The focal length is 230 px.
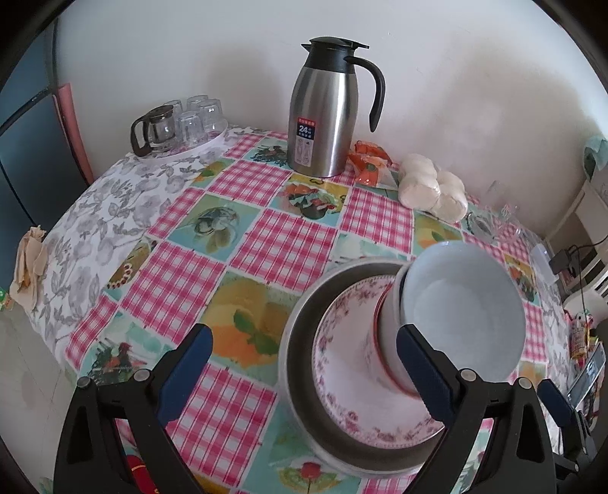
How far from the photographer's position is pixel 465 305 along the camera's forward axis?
0.503 ft

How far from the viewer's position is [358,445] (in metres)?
0.147

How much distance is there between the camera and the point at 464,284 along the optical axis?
0.158 metres

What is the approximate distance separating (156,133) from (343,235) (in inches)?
20.71

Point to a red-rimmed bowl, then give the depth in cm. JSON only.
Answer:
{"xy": [384, 349], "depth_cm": 15.1}

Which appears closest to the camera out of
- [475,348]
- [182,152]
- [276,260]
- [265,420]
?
[475,348]

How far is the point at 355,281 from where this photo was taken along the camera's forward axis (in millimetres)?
238

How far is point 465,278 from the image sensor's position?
15.7 cm

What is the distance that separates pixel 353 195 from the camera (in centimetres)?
41.2

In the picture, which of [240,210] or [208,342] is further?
[240,210]

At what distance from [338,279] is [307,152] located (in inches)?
10.86

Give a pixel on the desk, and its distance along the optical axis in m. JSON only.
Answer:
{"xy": [247, 228], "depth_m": 0.345}

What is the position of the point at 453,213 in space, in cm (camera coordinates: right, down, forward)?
(29.0, -9.1, 37.3)

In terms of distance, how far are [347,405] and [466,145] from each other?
0.619 metres

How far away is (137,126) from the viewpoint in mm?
406

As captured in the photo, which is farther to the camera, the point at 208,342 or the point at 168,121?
the point at 168,121

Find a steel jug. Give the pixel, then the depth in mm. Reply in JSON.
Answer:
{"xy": [323, 113], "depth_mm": 335}

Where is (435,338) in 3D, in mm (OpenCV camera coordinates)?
(98, 57, 145)

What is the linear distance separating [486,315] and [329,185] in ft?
1.161

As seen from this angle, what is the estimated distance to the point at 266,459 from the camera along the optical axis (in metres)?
0.168
